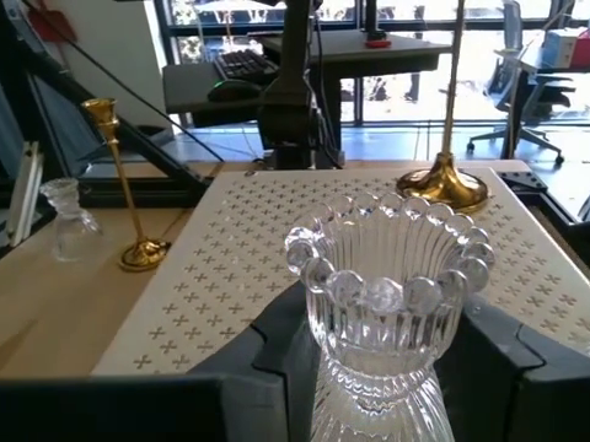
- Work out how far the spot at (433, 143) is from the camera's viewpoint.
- 125.2 in
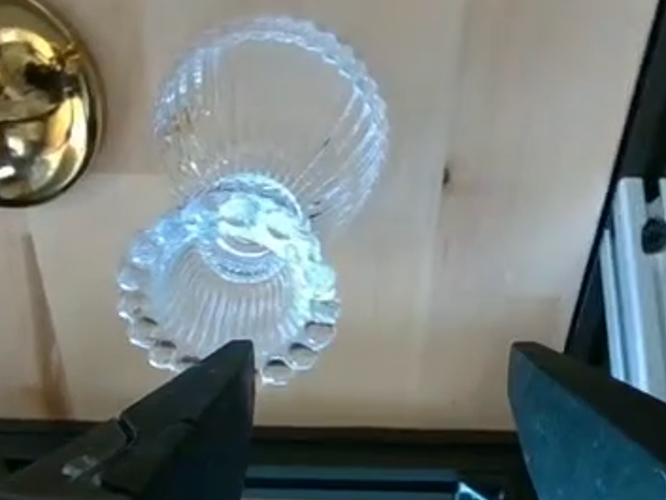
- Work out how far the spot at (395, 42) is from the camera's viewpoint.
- 6.8 in
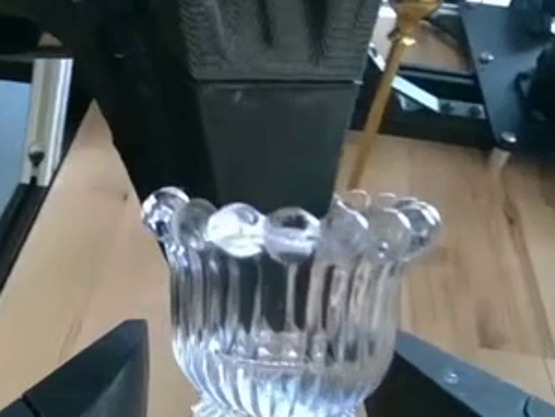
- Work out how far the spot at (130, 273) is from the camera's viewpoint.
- 13.6 in
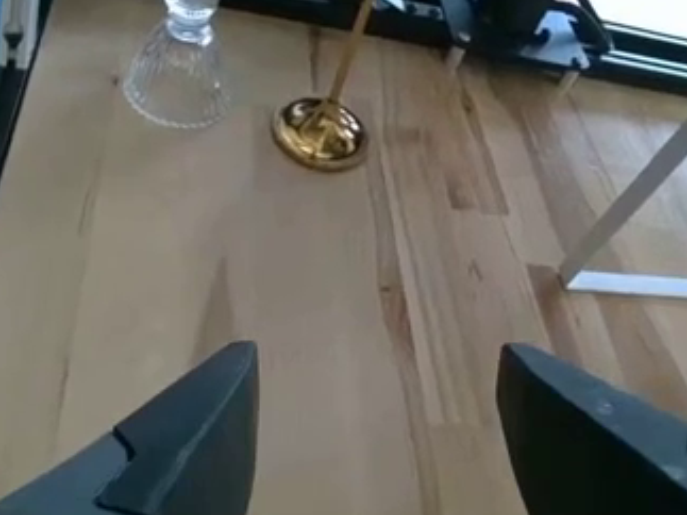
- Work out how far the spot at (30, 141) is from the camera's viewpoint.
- 15.4 in
